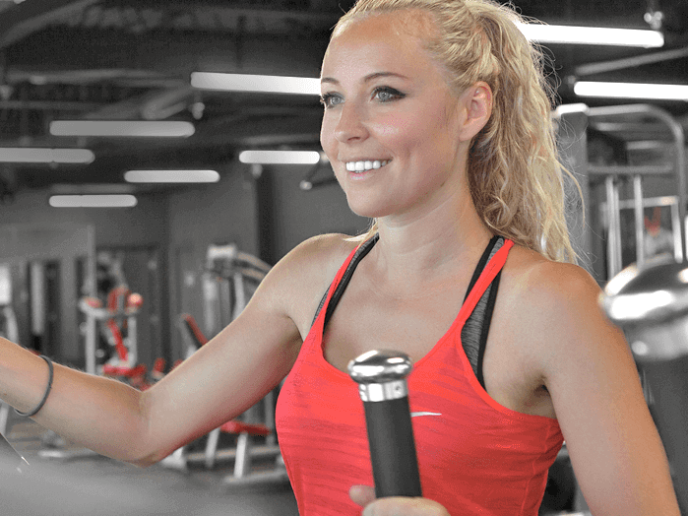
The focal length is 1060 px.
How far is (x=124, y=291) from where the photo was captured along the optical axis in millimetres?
10938

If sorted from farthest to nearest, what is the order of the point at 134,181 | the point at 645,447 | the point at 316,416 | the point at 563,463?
the point at 134,181 > the point at 563,463 > the point at 316,416 > the point at 645,447

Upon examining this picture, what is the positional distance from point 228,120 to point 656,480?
522 inches

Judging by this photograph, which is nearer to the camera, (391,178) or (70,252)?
(391,178)

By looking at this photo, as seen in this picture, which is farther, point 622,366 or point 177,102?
point 177,102

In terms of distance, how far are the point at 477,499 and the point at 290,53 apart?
9695mm

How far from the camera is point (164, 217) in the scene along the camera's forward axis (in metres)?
19.4

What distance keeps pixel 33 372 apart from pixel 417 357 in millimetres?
528

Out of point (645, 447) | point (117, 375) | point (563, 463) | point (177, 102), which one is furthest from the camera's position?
point (177, 102)

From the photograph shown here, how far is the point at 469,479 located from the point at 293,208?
50.2ft

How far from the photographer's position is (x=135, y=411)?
1.47m

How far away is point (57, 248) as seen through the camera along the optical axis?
61.6 feet

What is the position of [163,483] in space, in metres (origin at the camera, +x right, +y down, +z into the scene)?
(-0.20, 0.25, 1.17)

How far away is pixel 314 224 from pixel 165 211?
4.60m

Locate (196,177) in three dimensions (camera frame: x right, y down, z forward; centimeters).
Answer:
(-237, -128, 1689)

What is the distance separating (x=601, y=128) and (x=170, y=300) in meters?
14.3

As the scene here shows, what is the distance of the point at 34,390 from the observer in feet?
4.59

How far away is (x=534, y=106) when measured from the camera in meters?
1.41

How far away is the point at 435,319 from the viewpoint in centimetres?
127

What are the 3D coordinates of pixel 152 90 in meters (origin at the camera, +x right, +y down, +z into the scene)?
(-2.39, -2.09, 13.09)

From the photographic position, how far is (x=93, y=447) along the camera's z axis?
145 centimetres

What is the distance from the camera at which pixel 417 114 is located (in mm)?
1222

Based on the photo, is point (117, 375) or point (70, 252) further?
point (70, 252)
